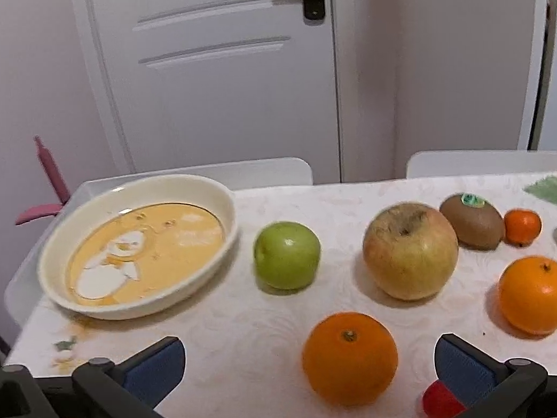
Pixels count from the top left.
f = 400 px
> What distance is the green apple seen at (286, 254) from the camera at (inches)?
11.7 in or so.
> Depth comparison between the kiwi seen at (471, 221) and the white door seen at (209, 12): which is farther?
It would be the white door.
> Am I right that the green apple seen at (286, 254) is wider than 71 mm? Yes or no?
No
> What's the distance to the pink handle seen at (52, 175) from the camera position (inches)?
20.0 in, roughly.
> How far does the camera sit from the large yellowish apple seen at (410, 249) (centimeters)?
It's about 26.9 cm away.
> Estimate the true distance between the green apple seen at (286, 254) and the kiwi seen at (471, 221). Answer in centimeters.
About 16.5 cm.
